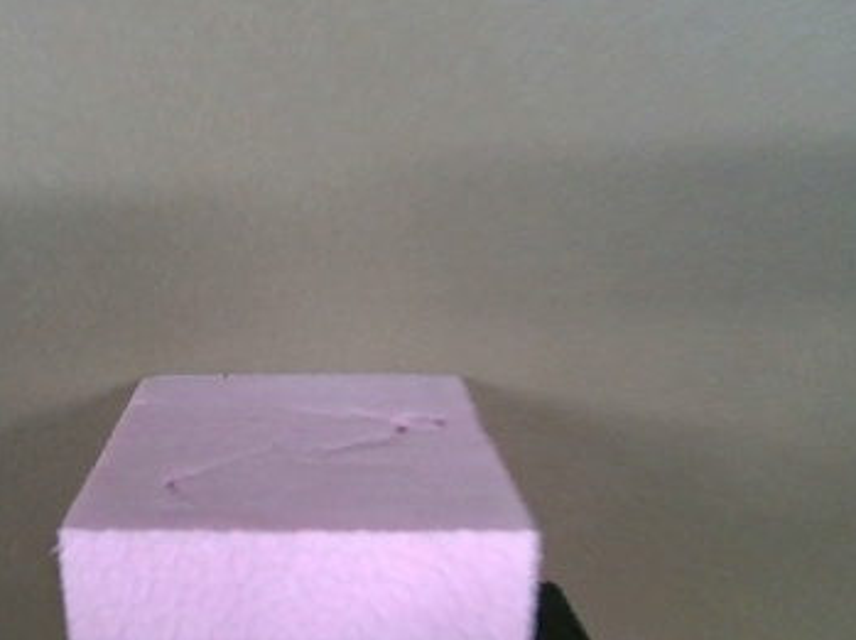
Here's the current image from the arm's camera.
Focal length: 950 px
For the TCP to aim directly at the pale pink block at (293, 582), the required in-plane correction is 1.0 cm to the right and 2.2 cm up.
